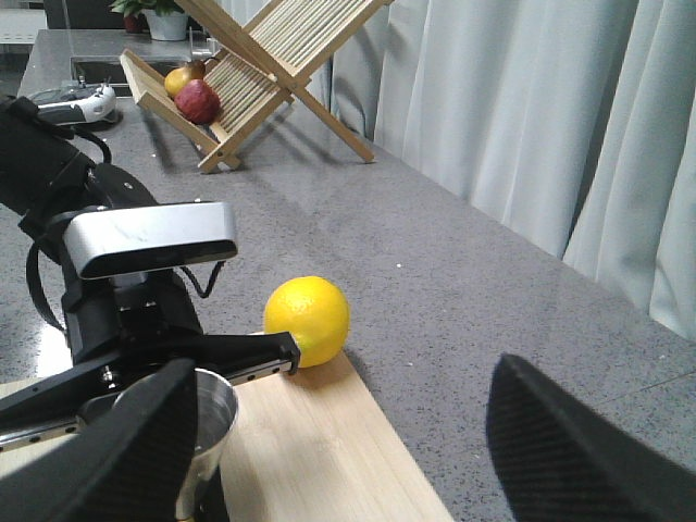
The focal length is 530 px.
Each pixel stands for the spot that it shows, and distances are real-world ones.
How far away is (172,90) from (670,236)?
0.87 metres

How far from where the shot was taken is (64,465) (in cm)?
7.3

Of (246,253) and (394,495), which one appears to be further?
(246,253)

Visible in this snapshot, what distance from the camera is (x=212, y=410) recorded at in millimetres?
222

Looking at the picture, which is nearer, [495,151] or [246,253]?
[246,253]

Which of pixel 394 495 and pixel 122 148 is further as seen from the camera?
pixel 122 148

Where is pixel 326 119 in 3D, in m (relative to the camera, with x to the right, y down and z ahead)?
(-0.041, -0.213, 0.866)

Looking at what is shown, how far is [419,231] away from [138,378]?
0.48 metres

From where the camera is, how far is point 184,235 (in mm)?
242

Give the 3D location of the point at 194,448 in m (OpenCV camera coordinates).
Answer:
(-0.031, 0.039, 0.105)

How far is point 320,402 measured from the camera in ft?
1.23

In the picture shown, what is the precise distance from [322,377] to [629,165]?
0.36m

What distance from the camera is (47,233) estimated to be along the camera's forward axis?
0.32m

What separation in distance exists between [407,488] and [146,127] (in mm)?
898

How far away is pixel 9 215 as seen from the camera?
2.081 feet

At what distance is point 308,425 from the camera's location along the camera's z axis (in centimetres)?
35.8

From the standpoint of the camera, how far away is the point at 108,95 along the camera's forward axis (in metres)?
1.02
